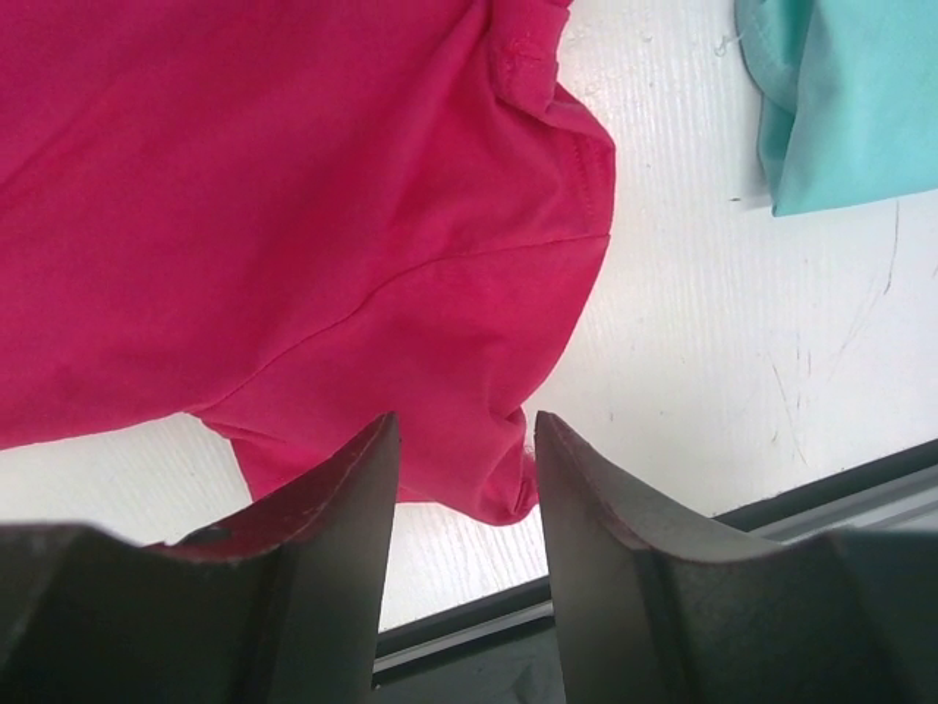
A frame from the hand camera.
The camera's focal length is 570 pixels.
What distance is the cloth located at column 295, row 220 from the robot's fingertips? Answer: 12.8 cm.
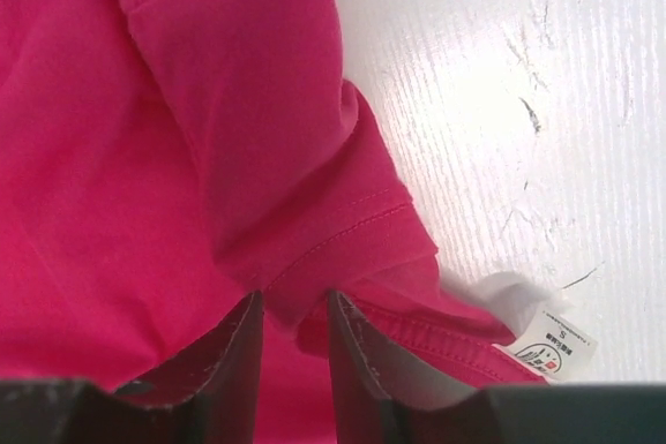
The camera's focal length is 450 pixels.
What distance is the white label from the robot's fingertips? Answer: 10.1 cm.
